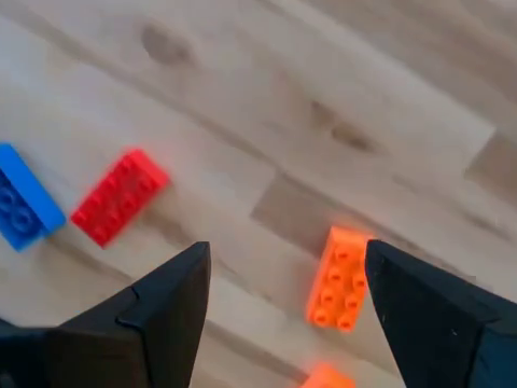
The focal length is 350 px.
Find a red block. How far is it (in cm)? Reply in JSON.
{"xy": [119, 194], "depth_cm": 22.3}
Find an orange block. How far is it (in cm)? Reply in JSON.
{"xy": [340, 276], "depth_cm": 22.4}
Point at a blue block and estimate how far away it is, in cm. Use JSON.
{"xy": [9, 194], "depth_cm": 22.7}
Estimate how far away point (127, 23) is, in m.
0.21
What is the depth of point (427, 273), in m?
0.08
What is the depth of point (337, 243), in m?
0.22
